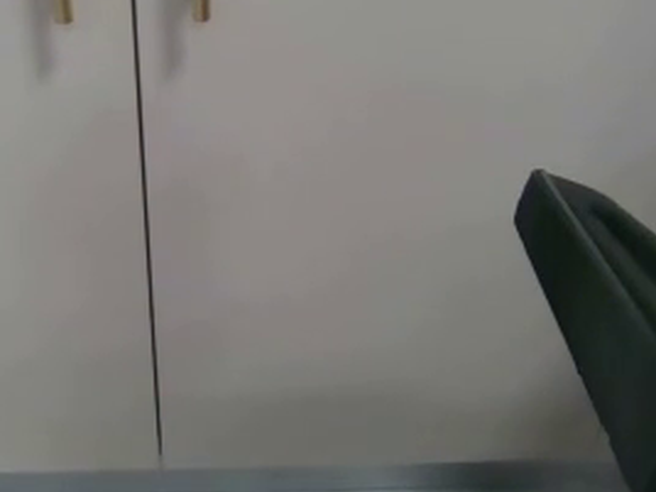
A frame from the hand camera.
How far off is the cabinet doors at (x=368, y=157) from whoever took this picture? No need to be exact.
About 56cm.
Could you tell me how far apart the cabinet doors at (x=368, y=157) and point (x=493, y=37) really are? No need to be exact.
Around 11cm, point to point.
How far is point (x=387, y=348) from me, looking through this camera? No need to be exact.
It's roughly 68cm from the lens.
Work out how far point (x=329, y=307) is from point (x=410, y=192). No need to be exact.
About 12cm apart.
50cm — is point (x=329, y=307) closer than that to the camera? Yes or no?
No.
